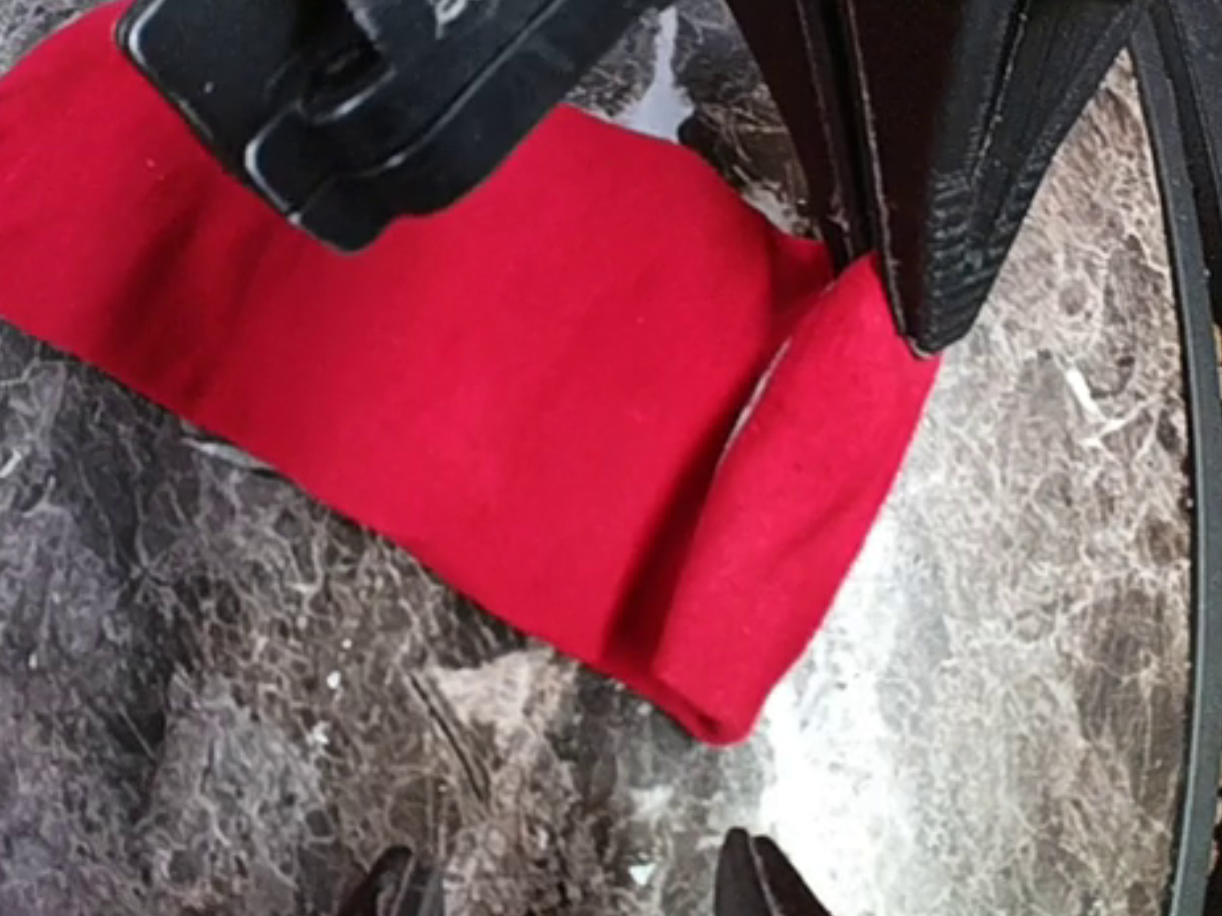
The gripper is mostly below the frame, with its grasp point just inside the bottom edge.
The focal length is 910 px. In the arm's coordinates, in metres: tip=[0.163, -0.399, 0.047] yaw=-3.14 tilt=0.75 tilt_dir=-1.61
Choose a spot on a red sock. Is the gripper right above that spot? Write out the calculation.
Red sock: at (513, 386)
Where the gripper would land: (567, 830)
Gap right in the picture ≈ -0.008 m
Gap up in the picture ≈ 0.068 m
Picture right, in the arm's axes = (cos(yaw), sin(yaw)) = (cos(-3.14), sin(-3.14)) = (-1.000, -0.002)
Picture up, in the arm's axes = (-sin(yaw), cos(yaw)) = (0.002, -1.000)
Move = gap right * picture right + gap up * picture up = -0.008 * (-1.000, -0.002) + 0.068 * (0.002, -1.000) = (0.008, -0.068) m
New position = tip + move = (0.163, -0.399) + (0.008, -0.068) = (0.171, -0.467) m
Length of the move = sqrt(0.008^2 + (-0.068)^2) = 0.068 m
Lined up (within 0.02 m)? 0.068 >= 0.02, so no
